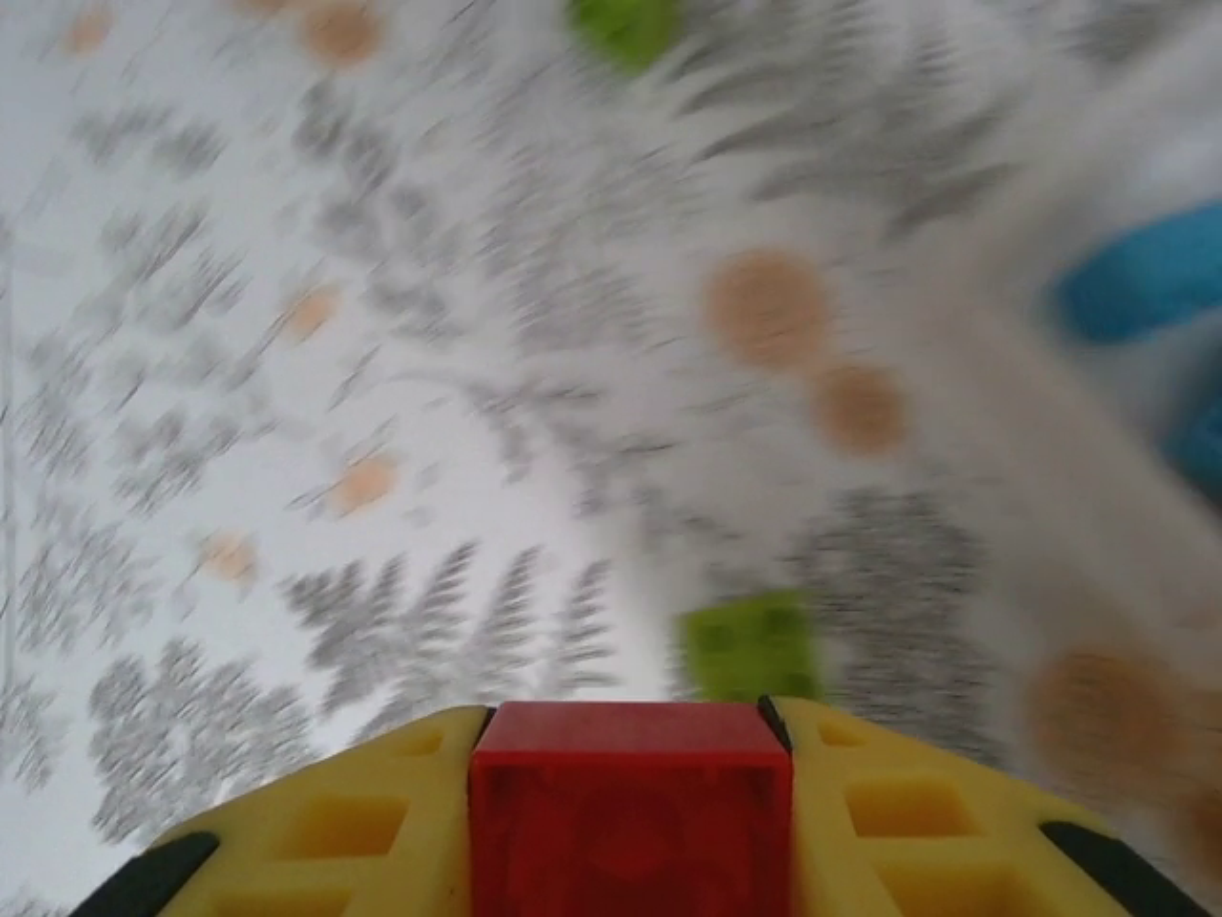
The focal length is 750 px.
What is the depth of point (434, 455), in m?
0.218
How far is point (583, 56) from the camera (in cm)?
25.2
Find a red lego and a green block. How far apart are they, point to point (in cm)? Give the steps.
Red lego: at (613, 810), depth ≈ 6.7 cm
Green block: at (749, 648), depth ≈ 18.5 cm
Gap in the image plane ≈ 3.6 cm
Depth gap = 18.5 - 6.7 = 11.8 cm
Total distance = √(gap in the image plane² + depth gap²) = √(3.6² + 11.8²) = 12.3 cm
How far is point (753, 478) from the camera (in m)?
0.215
